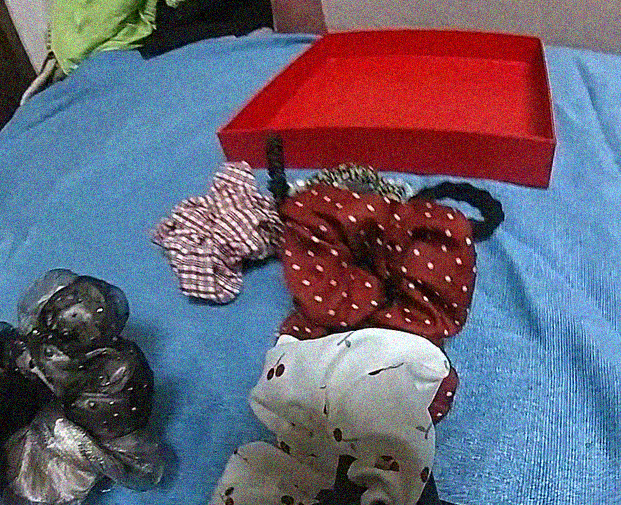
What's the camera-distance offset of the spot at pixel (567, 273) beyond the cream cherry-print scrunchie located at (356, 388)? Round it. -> by 4 inches
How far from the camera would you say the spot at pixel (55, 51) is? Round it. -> 30 inches or so.
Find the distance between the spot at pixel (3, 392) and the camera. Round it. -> Roughly 5 inches.
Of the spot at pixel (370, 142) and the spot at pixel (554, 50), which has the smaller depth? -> Closer: the spot at pixel (370, 142)
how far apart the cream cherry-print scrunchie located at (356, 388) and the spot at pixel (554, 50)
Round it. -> Around 21 inches, point to point.
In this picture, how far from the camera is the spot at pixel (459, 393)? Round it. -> About 7 inches.
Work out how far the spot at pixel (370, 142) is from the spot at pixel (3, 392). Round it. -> My estimate is 10 inches.
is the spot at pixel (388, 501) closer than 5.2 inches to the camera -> Yes
